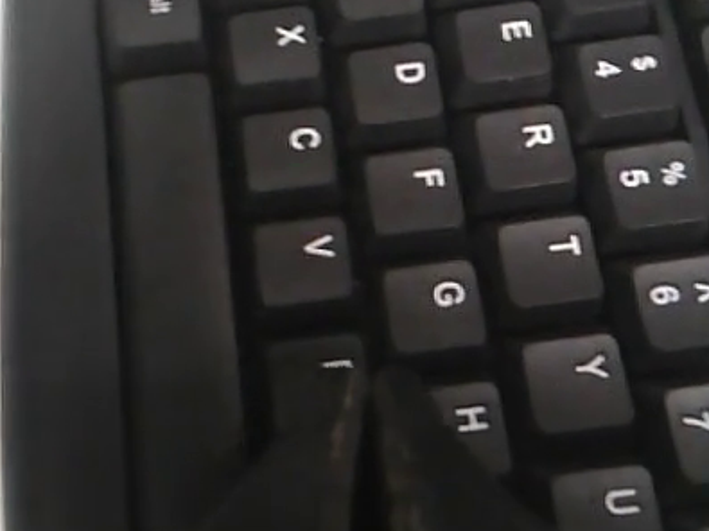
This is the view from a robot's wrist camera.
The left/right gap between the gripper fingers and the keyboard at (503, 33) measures 1in to the right.
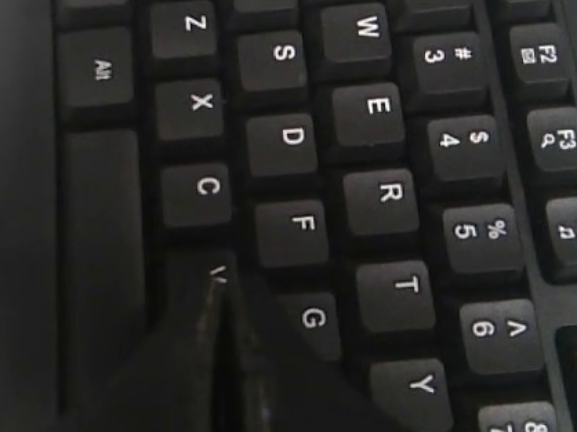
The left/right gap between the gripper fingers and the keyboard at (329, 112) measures 1in to the right.
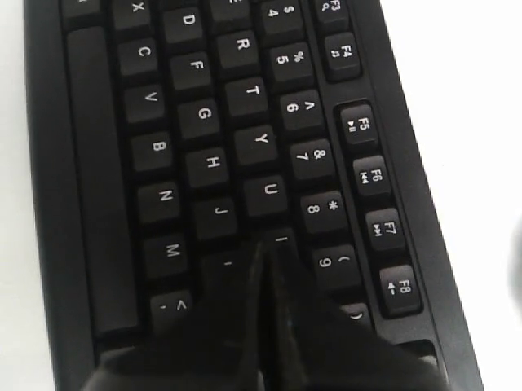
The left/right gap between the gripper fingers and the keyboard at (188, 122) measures 1in to the left.
